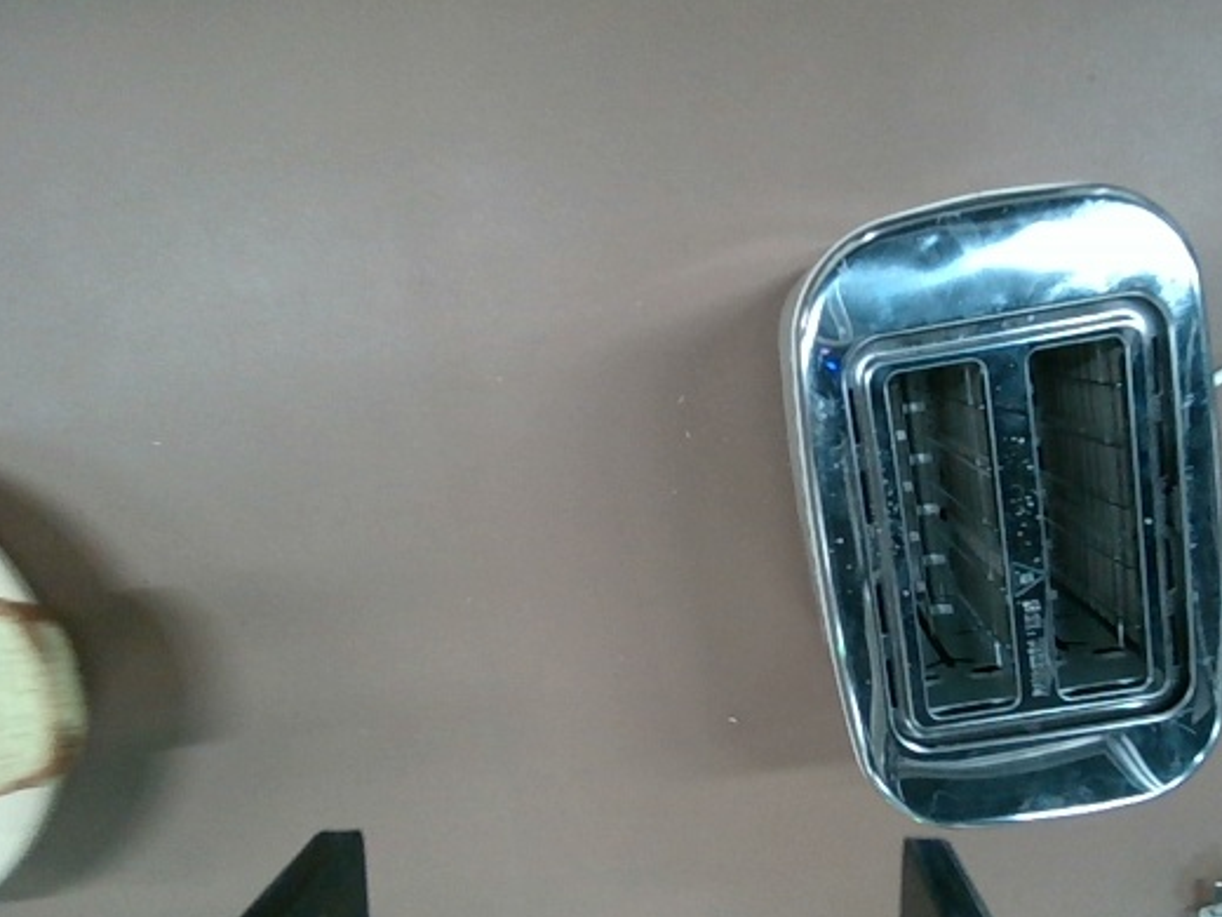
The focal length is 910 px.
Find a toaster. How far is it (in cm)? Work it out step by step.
Position in the image: (1016, 572)
Edge pixels: (977, 196), (1046, 813)
Size in the image = √((1046 − 977)² + (813 − 196)²) = 621 px
Real size ≈ 24.3 cm
Distance from the camera = focal length × real size / size in the image = 910 × 24.3 / 621 = 35.6 cm
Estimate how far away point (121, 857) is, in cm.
59.6
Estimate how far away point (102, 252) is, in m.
0.514
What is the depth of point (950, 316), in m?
0.329
